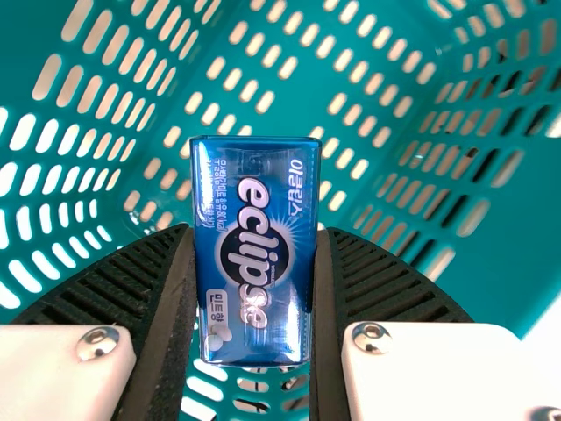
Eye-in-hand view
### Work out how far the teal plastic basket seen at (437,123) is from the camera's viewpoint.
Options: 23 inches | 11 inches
11 inches

